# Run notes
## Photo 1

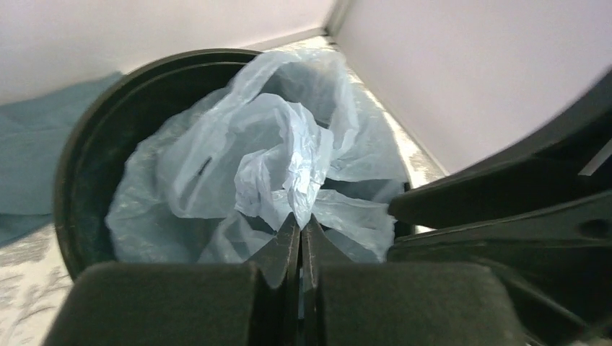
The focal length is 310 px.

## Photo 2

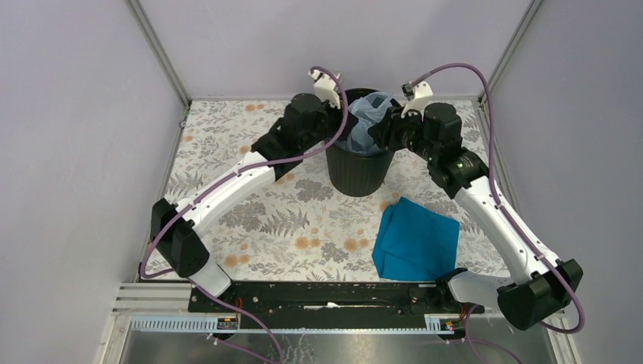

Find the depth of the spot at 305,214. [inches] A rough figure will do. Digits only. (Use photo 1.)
5

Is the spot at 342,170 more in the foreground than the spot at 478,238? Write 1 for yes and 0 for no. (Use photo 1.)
0

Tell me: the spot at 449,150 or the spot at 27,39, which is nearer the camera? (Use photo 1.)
spot at 27,39

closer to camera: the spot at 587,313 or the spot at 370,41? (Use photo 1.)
spot at 587,313

